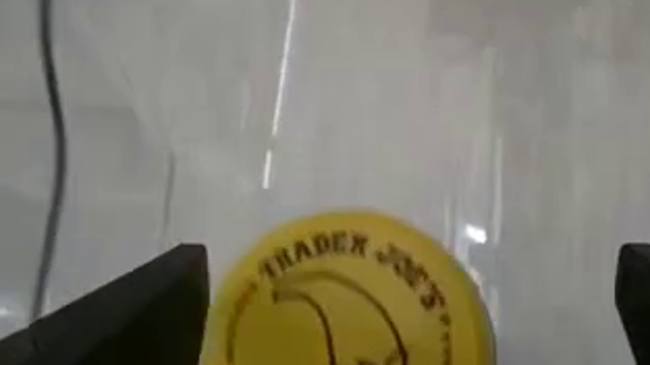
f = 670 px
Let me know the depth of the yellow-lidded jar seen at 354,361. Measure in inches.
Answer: ~4.3 in
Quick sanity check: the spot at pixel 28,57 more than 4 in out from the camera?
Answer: yes
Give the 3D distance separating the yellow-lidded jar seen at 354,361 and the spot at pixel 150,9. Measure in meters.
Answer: ~0.193 m
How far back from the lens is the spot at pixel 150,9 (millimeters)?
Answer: ~260 mm
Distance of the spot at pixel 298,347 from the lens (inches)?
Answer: ~4.4 in
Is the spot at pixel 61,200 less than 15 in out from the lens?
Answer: yes
